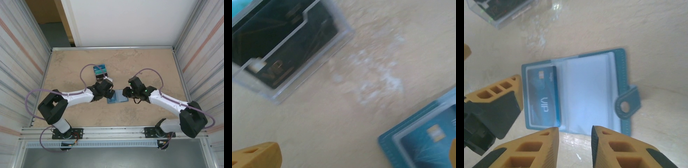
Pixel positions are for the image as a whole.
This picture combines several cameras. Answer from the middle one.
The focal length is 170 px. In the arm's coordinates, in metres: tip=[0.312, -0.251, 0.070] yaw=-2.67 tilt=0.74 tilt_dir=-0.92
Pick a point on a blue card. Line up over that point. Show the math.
Blue card: pixel (438, 143)
Where the gripper would land: (373, 142)
Error right in the picture ≈ 0.050 m
Error up in the picture ≈ 0.001 m
Picture right, in the arm's axes = (cos(yaw), sin(yaw)) = (cos(-2.67), sin(-2.67)) = (-0.891, -0.454)
Picture up, in the arm's axes = (-sin(yaw), cos(yaw)) = (0.454, -0.891)
Move = error right × picture right + error up × picture up = 0.050 × (-0.891, -0.454) + 0.001 × (0.454, -0.891) = (-0.044, -0.024) m
New position = tip + move = (0.312, -0.251) + (-0.044, -0.024) = (0.268, -0.275) m
Length of the move = √((-0.044)² + (-0.024)²) = 0.050 m
Lined up already (within 0.02 m)? 0.050 ≥ 0.02, so no
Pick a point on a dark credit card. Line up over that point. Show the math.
Dark credit card: pixel (276, 39)
Where the gripper would land: (373, 142)
Error right in the picture ≈ -0.074 m
Error up in the picture ≈ 0.082 m
Picture right, in the arm's axes = (cos(yaw), sin(yaw)) = (cos(-2.67), sin(-2.67)) = (-0.891, -0.454)
Picture up, in the arm's axes = (-sin(yaw), cos(yaw)) = (0.454, -0.891)
Move = error right × picture right + error up × picture up = -0.074 × (-0.891, -0.454) + 0.082 × (0.454, -0.891) = (0.103, -0.039) m
New position = tip + move = (0.312, -0.251) + (0.103, -0.039) = (0.415, -0.290) m
Length of the move = √(0.103² + (-0.039)²) = 0.110 m
Lined up already (within 0.02 m)? 0.110 ≥ 0.02, so no
